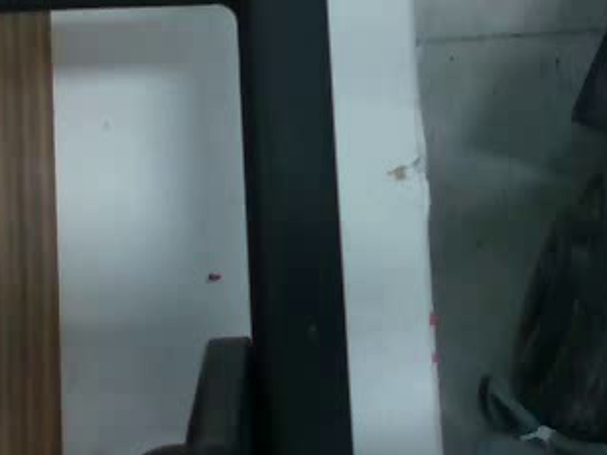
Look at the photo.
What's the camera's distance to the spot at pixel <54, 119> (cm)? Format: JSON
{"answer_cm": 25.2}
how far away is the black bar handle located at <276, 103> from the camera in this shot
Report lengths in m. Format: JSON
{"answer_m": 0.172}
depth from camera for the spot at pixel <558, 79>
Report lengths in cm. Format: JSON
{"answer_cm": 75.7}
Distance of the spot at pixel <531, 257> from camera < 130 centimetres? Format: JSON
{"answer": true}
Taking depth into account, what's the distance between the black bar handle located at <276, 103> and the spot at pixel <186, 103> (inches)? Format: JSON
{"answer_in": 3.3}
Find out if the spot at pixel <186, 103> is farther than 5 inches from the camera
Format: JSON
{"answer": true}
